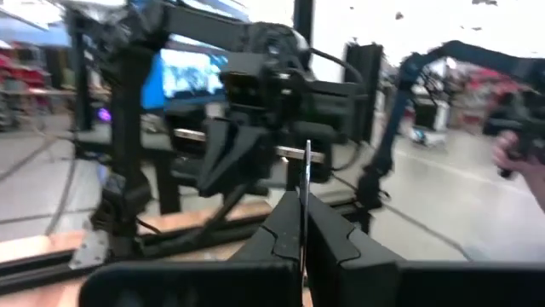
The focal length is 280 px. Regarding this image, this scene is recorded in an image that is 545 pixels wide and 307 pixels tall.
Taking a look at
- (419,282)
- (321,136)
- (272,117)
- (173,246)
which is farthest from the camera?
(173,246)

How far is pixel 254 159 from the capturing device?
27.1cm

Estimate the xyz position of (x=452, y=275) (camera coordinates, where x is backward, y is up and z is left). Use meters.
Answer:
(-0.036, -0.016, -0.023)

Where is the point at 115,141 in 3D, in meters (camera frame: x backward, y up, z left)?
(-0.453, 0.023, 0.264)

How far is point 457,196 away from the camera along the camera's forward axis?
2934 mm

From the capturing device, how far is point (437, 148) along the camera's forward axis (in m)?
4.83

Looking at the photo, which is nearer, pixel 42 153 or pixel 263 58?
pixel 263 58

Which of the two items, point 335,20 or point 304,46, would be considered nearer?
point 304,46

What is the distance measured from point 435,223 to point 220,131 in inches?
104.19

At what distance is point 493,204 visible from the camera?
109.22 inches

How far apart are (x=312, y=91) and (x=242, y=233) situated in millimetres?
390

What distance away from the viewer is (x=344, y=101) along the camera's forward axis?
33.1 cm

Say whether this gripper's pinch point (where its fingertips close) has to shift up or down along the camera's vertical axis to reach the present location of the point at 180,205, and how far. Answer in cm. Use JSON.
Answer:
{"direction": "down", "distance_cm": 13.4}

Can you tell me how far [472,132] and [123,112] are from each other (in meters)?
6.58

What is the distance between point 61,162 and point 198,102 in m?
3.30

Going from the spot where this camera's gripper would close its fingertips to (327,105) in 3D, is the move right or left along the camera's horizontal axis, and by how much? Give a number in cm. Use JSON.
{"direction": "right", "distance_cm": 5.3}

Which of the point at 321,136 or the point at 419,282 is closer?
the point at 419,282

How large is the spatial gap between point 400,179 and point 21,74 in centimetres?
562.3

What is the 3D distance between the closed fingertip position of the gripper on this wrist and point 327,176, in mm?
173

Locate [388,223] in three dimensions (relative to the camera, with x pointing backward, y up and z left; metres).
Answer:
(-2.378, -0.586, -0.984)

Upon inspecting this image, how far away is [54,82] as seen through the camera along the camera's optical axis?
14.330 feet

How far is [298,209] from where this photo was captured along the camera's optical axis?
0.09 metres

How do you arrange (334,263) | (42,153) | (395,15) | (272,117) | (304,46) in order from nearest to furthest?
(334,263) → (272,117) → (304,46) → (42,153) → (395,15)

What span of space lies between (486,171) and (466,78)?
2.32m

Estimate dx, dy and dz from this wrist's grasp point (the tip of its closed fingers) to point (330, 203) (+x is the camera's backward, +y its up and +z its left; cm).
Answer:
(-65.8, -11.3, -14.5)

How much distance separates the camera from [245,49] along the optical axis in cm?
34.2

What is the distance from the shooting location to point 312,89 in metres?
0.34
